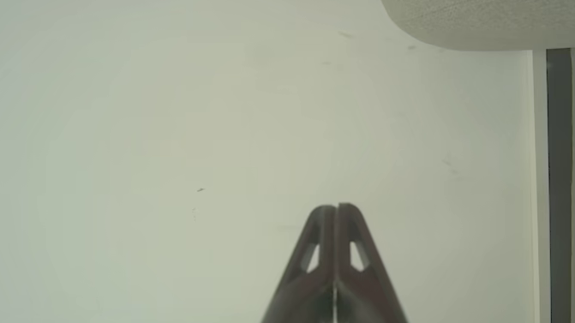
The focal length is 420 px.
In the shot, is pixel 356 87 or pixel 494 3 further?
pixel 356 87

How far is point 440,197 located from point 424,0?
403 millimetres

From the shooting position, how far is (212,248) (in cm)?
65.0

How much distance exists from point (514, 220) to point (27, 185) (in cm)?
74.0

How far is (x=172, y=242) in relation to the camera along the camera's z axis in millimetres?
647

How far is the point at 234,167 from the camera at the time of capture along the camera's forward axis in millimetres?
632

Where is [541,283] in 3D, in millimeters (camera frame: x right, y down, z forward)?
(446, 212, 666)

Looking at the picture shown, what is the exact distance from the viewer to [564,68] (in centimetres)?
58.3

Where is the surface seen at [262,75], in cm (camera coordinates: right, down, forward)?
(-3.2, -11.8, 61.3)

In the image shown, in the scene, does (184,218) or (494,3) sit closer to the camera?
(494,3)

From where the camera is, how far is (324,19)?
1.977 feet

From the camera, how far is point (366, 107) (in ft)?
2.041

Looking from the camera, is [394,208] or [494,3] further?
[394,208]

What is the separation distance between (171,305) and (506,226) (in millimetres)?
559

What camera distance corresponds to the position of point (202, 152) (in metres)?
0.628

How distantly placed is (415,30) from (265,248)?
0.407 m

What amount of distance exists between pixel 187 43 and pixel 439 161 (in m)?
0.401

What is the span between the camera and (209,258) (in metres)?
0.652

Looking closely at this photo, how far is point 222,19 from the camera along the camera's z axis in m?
0.601

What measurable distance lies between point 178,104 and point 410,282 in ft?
1.473

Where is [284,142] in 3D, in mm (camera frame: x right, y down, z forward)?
(-2, -27, 628)
